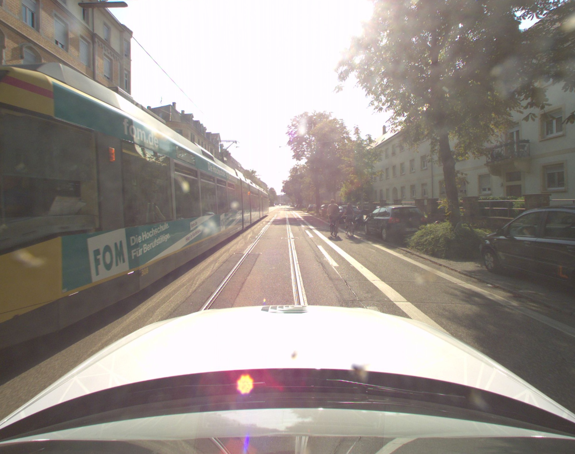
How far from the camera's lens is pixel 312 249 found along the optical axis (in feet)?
31.2

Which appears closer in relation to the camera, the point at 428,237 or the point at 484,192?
the point at 428,237

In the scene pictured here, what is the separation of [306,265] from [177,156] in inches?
153

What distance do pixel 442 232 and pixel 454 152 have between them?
9.09ft

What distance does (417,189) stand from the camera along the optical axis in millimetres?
31827

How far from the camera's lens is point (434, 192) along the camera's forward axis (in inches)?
1115

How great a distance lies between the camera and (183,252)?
6.09m

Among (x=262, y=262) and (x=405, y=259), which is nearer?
(x=262, y=262)

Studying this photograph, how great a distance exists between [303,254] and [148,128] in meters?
5.49

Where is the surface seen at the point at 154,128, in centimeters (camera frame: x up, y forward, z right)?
(189, 517, -261)

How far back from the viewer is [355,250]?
9422 millimetres

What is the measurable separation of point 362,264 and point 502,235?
9.92 ft

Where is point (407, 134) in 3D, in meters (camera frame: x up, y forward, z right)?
(3.83, 11.41, 4.99)

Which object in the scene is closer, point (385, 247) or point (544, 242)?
point (544, 242)

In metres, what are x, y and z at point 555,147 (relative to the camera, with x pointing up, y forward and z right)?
(4.42, 15.54, 14.91)

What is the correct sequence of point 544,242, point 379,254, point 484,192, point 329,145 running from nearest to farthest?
point 544,242, point 379,254, point 484,192, point 329,145

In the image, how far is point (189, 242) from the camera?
21.1ft

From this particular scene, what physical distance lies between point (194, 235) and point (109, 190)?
294 cm

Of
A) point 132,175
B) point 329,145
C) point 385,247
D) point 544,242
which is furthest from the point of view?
point 329,145

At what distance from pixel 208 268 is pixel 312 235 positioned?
26.0ft

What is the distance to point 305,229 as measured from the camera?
17023mm

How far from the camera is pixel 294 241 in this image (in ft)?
38.8

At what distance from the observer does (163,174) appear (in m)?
9.96
